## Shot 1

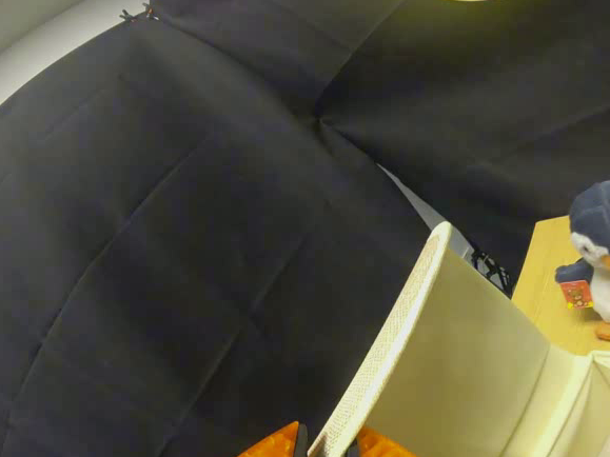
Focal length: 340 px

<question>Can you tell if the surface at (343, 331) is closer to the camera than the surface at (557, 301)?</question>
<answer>no</answer>
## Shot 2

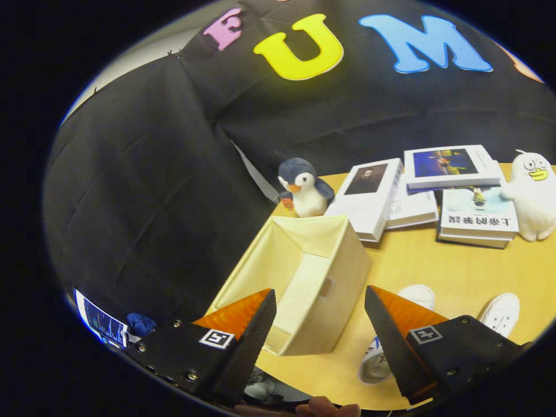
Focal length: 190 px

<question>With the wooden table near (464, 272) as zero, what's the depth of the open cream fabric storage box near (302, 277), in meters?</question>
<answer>~0.243 m</answer>
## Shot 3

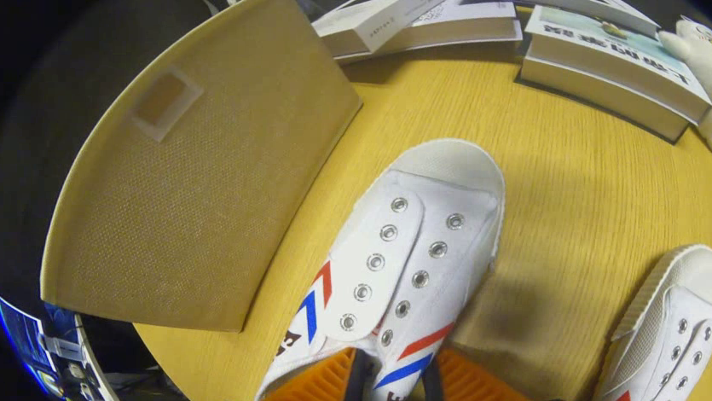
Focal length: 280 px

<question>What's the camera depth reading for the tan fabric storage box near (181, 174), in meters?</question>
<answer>~0.140 m</answer>
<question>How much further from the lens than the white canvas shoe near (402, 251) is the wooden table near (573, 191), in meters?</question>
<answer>~0.028 m</answer>
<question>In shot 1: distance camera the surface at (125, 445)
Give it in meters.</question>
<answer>~0.560 m</answer>
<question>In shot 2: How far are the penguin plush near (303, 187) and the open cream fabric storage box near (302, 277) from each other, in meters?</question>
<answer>~0.272 m</answer>
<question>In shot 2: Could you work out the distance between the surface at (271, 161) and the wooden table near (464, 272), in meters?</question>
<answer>~1.045 m</answer>
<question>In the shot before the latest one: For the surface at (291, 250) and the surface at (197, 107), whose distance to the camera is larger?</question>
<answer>the surface at (197, 107)</answer>
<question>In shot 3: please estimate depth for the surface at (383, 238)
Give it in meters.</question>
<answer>~0.130 m</answer>
